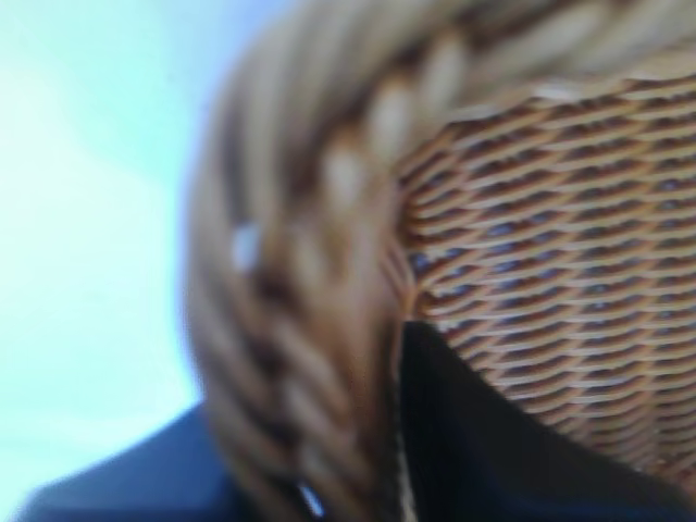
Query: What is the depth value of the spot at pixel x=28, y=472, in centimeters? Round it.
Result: Approximately 17 cm.
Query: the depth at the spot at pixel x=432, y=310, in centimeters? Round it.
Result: Approximately 14 cm.
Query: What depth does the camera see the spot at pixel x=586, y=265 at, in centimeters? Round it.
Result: Approximately 15 cm.
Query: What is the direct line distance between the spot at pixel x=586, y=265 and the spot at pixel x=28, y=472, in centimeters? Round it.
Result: Approximately 17 cm.
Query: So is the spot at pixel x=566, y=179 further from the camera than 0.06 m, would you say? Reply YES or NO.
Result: YES.
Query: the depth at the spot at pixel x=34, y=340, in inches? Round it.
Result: Approximately 6 in.
